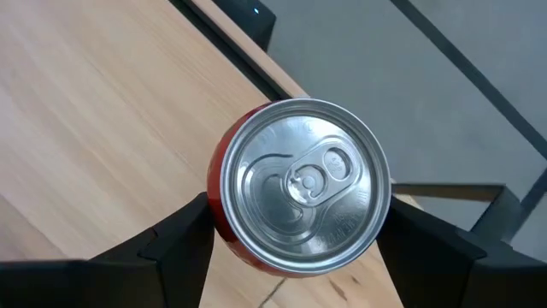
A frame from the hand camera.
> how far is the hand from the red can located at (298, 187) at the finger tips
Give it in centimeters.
2.2 centimeters
